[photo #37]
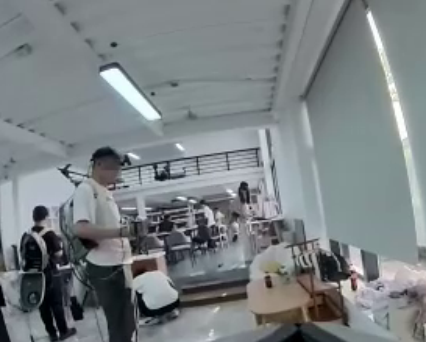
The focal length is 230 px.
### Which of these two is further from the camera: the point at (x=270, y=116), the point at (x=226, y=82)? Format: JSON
{"estimate": "point at (x=270, y=116)"}

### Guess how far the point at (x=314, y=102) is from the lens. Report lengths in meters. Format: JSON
{"estimate_m": 2.48}

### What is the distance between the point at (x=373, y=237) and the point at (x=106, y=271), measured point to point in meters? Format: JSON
{"estimate_m": 1.92}

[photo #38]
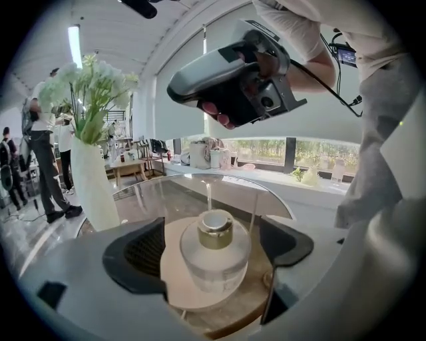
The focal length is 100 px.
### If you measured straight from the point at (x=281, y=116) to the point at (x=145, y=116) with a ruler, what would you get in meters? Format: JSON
{"estimate_m": 2.73}

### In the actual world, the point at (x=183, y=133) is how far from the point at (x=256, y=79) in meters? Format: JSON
{"estimate_m": 1.45}

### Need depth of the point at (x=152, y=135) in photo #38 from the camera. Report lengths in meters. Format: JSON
{"estimate_m": 2.16}

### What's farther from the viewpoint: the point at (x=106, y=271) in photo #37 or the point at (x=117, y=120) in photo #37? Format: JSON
{"estimate": "point at (x=117, y=120) in photo #37"}

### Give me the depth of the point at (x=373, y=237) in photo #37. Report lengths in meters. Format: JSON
{"estimate_m": 1.37}

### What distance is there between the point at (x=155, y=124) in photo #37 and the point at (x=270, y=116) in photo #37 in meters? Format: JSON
{"estimate_m": 1.89}

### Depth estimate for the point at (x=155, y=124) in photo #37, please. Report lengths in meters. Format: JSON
{"estimate_m": 3.91}

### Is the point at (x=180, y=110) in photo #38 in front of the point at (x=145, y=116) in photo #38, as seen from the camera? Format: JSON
{"estimate": true}

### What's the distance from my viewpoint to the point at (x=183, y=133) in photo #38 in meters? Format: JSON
{"estimate_m": 1.41}

